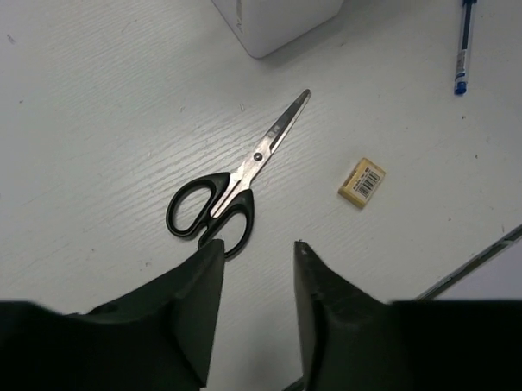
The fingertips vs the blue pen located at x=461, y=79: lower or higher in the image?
lower
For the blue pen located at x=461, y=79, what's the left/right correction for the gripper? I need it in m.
right by 0.168 m
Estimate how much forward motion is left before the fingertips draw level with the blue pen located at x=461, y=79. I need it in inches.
about 7.4 in
